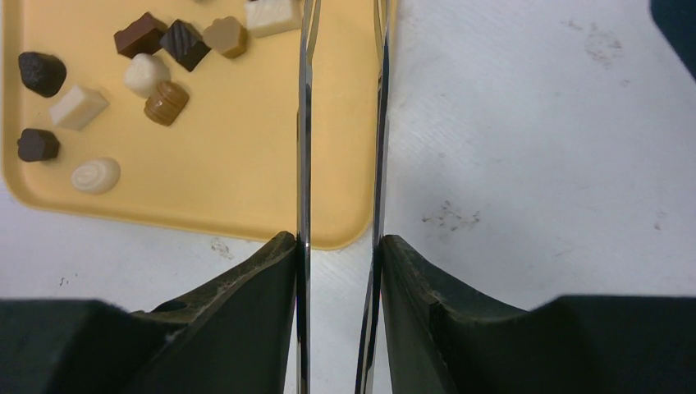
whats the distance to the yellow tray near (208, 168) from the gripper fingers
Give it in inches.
6.4
